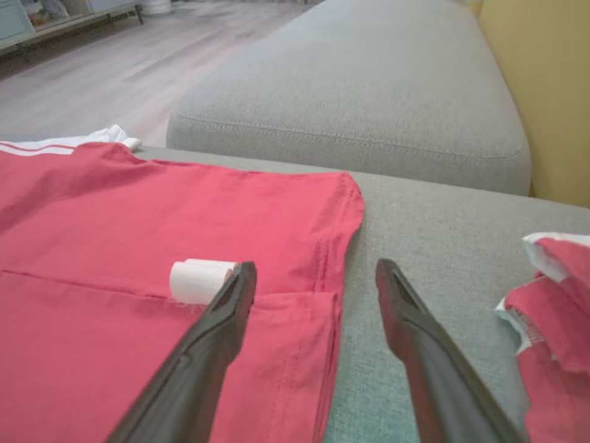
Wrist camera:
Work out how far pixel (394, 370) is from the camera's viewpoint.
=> 13.5 cm
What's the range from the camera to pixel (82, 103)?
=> 141.2 cm
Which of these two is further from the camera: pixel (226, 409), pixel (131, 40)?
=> pixel (131, 40)
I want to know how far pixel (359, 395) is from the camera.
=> 12.7 cm
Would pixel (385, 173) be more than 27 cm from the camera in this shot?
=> yes
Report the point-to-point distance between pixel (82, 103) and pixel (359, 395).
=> 172.0 cm
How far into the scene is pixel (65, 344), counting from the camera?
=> 14.9 cm
